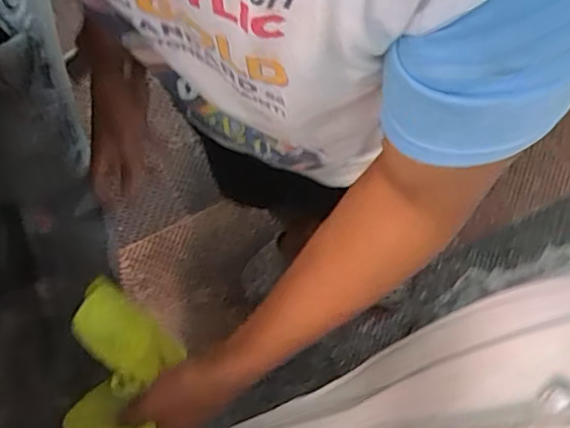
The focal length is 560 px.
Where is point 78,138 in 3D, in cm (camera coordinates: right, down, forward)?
(-33.4, -12.2, 94.4)

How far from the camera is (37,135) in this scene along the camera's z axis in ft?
2.638

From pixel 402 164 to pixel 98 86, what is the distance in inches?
15.31

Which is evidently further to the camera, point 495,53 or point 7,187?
point 7,187

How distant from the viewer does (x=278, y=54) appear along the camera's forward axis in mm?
293

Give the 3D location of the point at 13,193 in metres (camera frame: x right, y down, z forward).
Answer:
(-0.336, -0.024, 0.721)

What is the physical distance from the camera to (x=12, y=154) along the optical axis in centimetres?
73.3

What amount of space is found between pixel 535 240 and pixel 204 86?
4.235 feet

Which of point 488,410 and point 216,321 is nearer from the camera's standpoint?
point 488,410

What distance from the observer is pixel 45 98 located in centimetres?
82.0

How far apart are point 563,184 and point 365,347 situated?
70.6 centimetres

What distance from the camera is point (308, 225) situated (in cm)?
142.3

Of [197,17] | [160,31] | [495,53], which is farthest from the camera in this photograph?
[160,31]

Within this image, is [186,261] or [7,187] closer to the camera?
[7,187]

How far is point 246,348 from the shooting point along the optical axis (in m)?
0.462

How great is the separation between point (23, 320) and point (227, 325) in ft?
2.538

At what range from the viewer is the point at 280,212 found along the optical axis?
1.454 m

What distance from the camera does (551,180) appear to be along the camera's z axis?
151.4 centimetres

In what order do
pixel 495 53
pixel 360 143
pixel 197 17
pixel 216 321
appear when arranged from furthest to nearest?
pixel 216 321 > pixel 360 143 > pixel 197 17 > pixel 495 53

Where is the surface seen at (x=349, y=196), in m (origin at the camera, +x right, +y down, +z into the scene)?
(0.052, -0.013, 0.445)

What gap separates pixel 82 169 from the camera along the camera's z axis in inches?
37.03

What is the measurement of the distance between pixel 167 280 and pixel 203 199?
24.1cm

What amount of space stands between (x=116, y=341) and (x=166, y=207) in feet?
3.437
